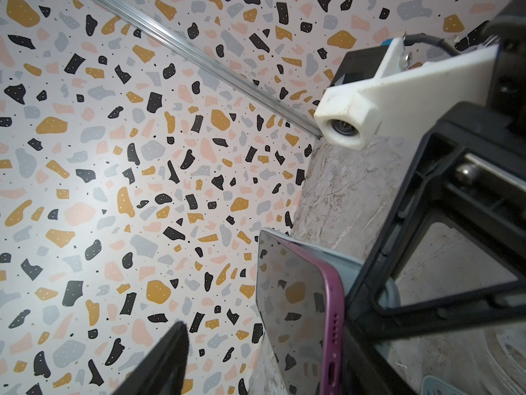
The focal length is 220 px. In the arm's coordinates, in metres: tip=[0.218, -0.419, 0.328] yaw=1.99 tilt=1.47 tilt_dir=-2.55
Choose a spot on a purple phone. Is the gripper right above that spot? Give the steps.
Purple phone: pixel (308, 365)
Spot straight below the gripper: (305, 349)
Offset right in the picture ≈ -0.002 m
Offset up in the picture ≈ -0.006 m
Picture right, in the arm's axes = (cos(yaw), sin(yaw)) = (cos(1.99), sin(1.99)) = (-0.407, 0.913)
Picture up, in the arm's axes = (-sin(yaw), cos(yaw)) = (-0.913, -0.407)
Move = offset right × picture right + offset up × picture up = -0.002 × (-0.407, 0.913) + (-0.006) × (-0.913, -0.407) = (0.006, 0.001) m
New position = tip + move = (0.218, -0.419) + (0.006, 0.001) = (0.224, -0.418) m
Distance to move = √(0.006² + 0.001²) = 0.006 m
Lined up (within 0.02 m)? 0.006 < 0.02, so yes
